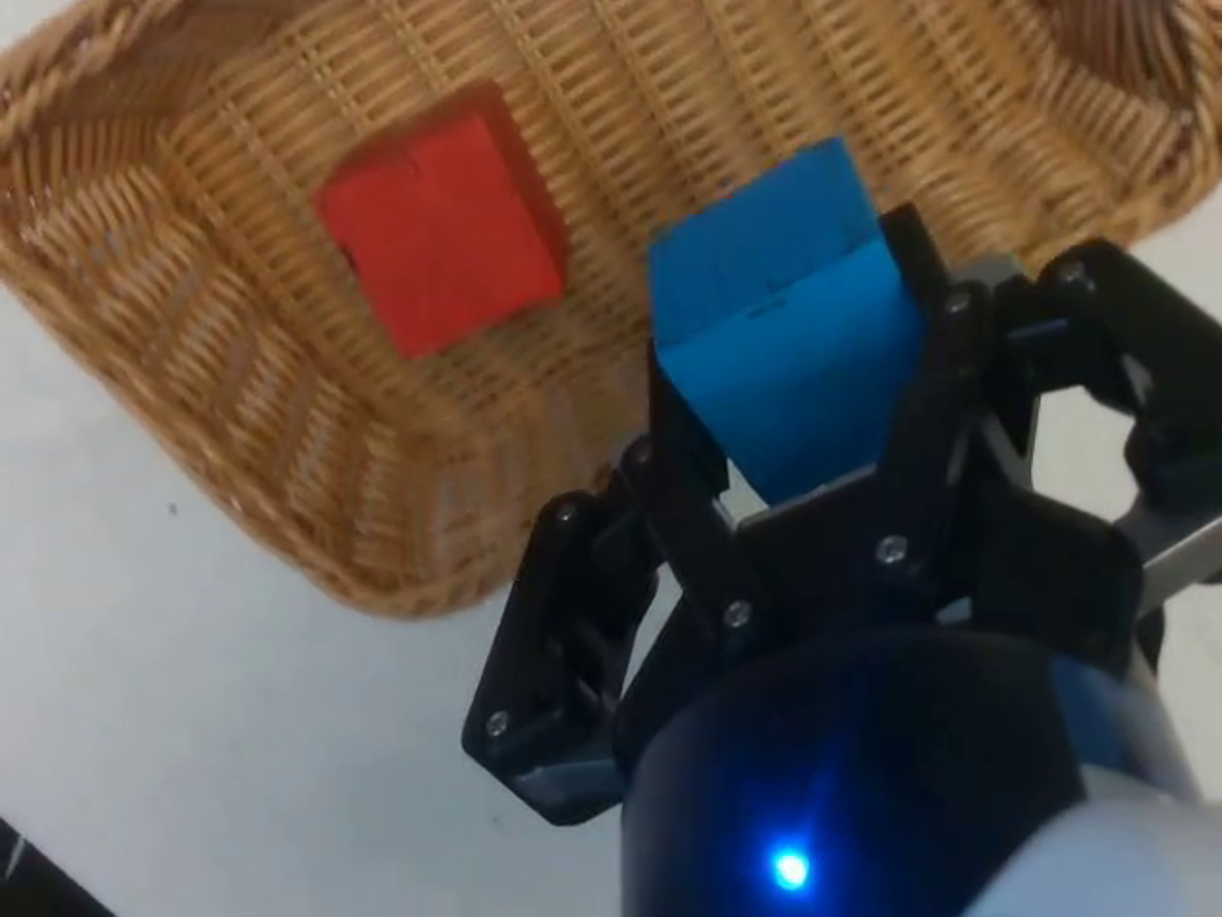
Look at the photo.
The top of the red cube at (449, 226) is 6.8 cm above the table.
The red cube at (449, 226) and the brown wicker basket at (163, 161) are 10.5 cm apart.
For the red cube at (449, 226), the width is 5.8 cm.
